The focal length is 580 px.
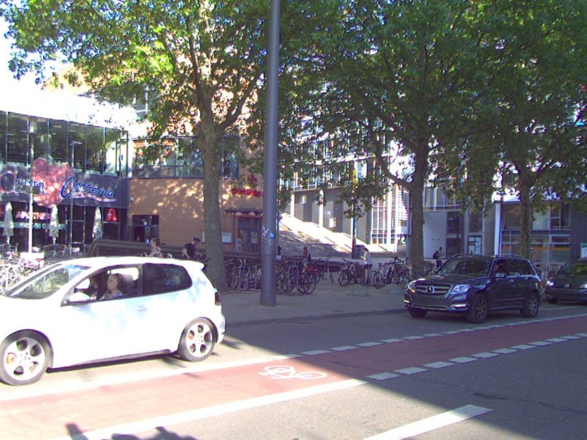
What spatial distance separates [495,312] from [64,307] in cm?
1280

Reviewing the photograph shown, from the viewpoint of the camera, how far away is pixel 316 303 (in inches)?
621

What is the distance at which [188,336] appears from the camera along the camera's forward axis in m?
8.06

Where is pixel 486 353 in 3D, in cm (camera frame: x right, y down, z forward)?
(292, 200, 937)

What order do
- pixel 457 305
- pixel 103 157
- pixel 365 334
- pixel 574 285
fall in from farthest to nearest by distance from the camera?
pixel 103 157 → pixel 574 285 → pixel 457 305 → pixel 365 334

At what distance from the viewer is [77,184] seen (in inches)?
1665

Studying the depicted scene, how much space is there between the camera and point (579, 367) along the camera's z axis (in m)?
8.46

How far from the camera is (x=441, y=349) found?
9683mm

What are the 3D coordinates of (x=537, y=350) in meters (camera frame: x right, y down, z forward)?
(3.88, 2.04, 9.93)

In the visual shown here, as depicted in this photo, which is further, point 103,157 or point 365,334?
point 103,157

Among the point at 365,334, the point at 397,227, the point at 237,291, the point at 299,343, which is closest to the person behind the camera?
the point at 299,343

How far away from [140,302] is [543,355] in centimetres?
623

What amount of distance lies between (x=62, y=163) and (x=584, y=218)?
46905mm

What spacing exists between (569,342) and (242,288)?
11.5 meters

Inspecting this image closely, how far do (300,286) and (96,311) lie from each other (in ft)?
53.5

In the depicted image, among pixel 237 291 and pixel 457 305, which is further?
pixel 237 291

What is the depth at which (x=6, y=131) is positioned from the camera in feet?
152

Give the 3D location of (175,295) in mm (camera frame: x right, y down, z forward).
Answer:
(-1639, 1015, 7935)

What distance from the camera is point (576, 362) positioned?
885cm

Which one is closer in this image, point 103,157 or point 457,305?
point 457,305

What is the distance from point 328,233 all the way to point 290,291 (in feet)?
183

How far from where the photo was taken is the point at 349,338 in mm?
10702

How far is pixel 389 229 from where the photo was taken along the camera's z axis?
7279 cm
